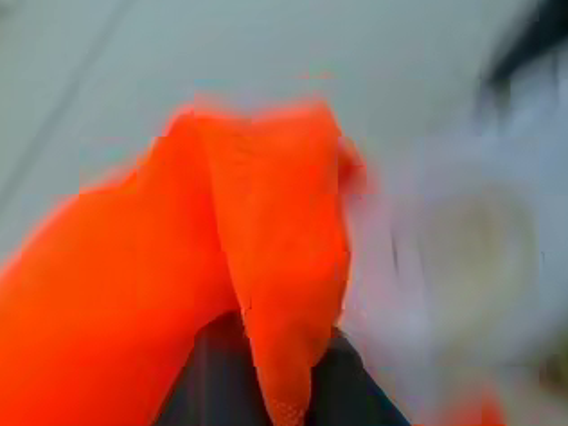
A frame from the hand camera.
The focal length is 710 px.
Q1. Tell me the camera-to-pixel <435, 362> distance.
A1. 10.2 centimeters.

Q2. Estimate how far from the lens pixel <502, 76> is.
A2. 15.6 centimeters.

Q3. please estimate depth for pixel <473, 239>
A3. 11.0 centimeters.

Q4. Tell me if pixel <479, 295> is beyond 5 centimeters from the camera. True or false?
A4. True.

